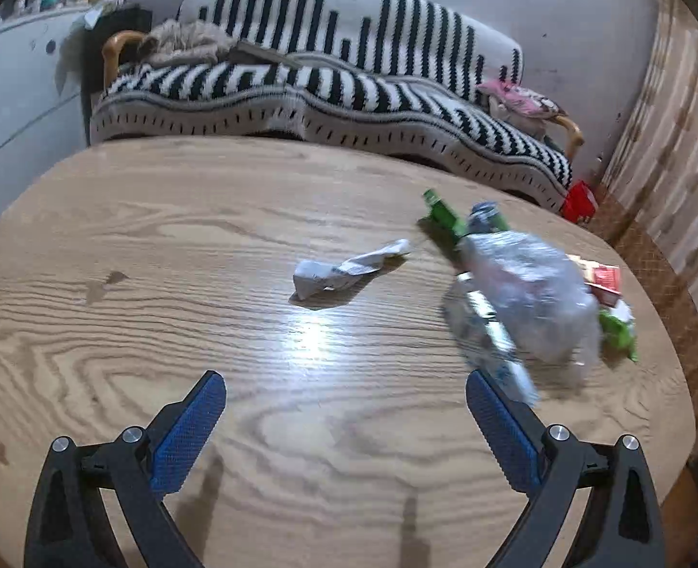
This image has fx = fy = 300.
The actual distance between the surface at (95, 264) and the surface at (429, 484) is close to 0.29 m.
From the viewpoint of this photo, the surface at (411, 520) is 0.12 m away.
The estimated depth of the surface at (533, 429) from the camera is 0.07 m.
